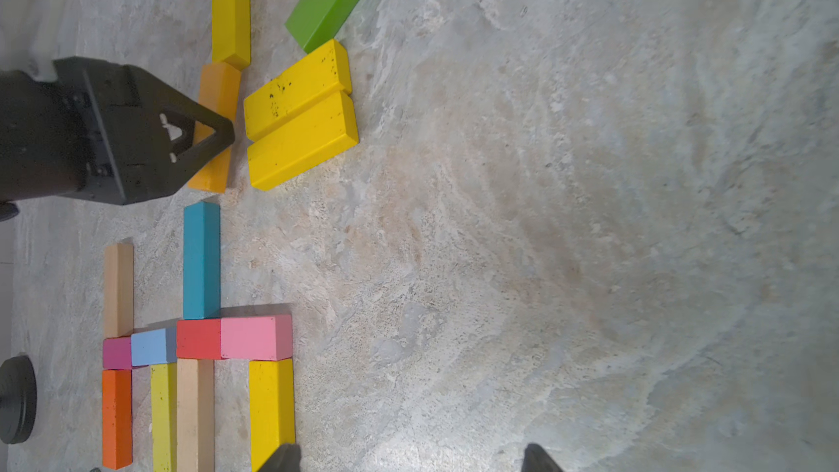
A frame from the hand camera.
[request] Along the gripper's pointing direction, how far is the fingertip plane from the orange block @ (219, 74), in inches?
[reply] Estimated 9.4 inches.
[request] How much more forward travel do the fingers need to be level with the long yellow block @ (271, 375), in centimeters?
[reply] Still 10.9 centimeters.
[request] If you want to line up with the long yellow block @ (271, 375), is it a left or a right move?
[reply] That's left.
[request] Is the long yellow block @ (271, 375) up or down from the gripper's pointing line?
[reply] Shift down.
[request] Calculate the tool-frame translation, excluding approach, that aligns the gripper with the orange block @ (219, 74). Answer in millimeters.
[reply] The gripper should go 152 millimeters to the left and 98 millimeters up.
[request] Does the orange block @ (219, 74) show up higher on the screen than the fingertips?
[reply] Yes.
